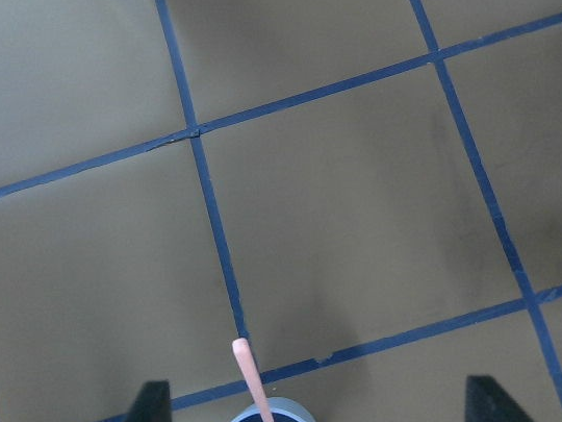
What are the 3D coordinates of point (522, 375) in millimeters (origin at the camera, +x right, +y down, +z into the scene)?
(200, 136, 400)

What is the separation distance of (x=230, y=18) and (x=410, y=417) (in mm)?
405

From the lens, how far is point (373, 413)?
40.5cm

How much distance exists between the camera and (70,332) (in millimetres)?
440

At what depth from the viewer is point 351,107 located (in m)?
0.46

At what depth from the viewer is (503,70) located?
450mm

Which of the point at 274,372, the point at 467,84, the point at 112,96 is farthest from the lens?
the point at 112,96

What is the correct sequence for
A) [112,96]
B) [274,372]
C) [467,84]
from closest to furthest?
[274,372] < [467,84] < [112,96]

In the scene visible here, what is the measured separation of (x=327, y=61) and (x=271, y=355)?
0.28 m

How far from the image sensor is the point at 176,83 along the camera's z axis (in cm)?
47.6

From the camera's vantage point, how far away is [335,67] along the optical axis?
1.524ft

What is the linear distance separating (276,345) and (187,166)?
184 millimetres

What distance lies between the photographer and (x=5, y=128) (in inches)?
19.04

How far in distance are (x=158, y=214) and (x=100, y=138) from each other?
0.10m

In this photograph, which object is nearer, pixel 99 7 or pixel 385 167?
pixel 385 167

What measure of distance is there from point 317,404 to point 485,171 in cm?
25.2

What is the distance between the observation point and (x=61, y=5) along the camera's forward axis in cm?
50.5

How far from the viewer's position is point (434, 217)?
43.0 centimetres

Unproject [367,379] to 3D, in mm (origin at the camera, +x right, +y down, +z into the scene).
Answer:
(74, 143, 410)

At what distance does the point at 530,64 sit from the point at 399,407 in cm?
33.1

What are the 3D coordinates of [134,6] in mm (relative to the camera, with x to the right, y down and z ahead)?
(-150, -209, 497)

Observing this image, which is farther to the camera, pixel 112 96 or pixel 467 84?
pixel 112 96
